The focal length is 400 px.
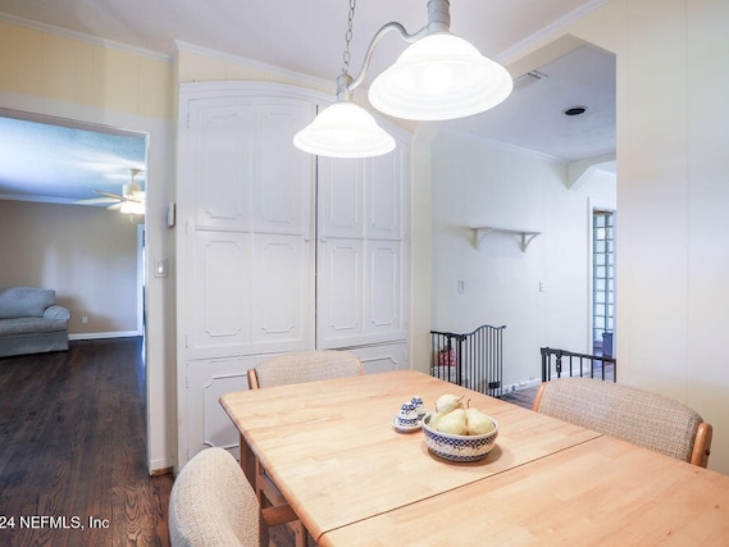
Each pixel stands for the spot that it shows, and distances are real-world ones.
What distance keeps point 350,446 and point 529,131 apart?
3500mm

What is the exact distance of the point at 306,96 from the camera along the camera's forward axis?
8.52ft

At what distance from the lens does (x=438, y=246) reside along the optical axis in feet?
11.9

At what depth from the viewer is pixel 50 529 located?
1925mm

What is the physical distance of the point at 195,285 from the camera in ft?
7.53

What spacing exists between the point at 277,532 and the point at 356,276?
5.03 ft

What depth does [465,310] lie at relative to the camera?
3.79 metres

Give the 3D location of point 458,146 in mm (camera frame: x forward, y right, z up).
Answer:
(3765, 894, 1209)

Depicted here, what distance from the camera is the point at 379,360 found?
2861mm

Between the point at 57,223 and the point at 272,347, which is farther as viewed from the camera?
the point at 57,223

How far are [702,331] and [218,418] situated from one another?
2416mm

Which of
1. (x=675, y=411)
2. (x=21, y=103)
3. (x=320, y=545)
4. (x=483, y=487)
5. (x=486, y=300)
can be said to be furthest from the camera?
(x=486, y=300)

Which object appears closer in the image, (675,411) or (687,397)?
(675,411)

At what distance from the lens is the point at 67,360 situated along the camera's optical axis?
5.55 m

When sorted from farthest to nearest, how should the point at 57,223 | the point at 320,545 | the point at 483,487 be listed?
the point at 57,223, the point at 483,487, the point at 320,545

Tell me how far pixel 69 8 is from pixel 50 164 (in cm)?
364

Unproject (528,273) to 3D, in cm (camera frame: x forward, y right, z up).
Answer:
(427, 178, 0)

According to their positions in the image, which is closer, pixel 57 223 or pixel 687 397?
pixel 687 397

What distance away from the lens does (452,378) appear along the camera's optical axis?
354 cm

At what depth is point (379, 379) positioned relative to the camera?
5.60 feet

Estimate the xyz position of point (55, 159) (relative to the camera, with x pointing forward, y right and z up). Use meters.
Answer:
(4.61, -3.50, 1.29)

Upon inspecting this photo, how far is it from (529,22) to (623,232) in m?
1.18

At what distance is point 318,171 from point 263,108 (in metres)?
0.50
